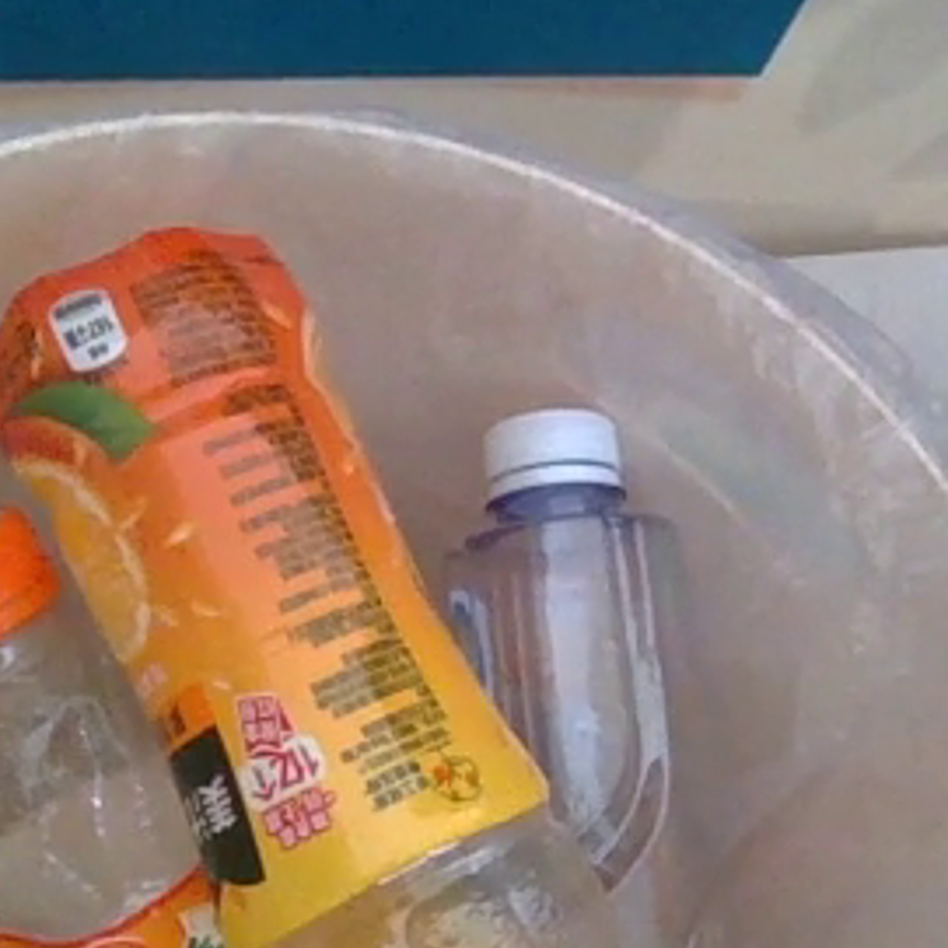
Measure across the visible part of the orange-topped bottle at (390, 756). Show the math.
True size ≈ 5.4 cm
Edges: (205, 841), (491, 711)
Size in pixels = sqrt((491 - 205)^2 + (841 - 711)^2) = 314 px
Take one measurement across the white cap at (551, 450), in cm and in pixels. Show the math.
True size ≈ 3.1 cm
Edges: (483, 458), (615, 443)
Size in pixels = sqrt((615 - 483)^2 + (458 - 443)^2) = 133 px
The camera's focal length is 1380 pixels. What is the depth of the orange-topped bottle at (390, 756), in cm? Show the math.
Depth = focal length * true size / size in pixels = 1380 * 5.4 / 314 = 23.7 cm
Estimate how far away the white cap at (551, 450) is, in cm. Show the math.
Depth = focal length * true size / size in pixels = 1380 * 3.1 / 133 = 32.2 cm
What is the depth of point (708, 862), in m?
0.302
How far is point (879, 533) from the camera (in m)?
0.286
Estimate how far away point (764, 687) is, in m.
0.314
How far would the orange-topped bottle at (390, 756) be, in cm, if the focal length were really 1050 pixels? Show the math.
Depth = focal length * true size / size in pixels = 1050 * 5.4 / 314 = 18.1 cm
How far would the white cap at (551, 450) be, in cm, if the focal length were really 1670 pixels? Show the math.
Depth = focal length * true size / size in pixels = 1670 * 3.1 / 133 = 38.9 cm
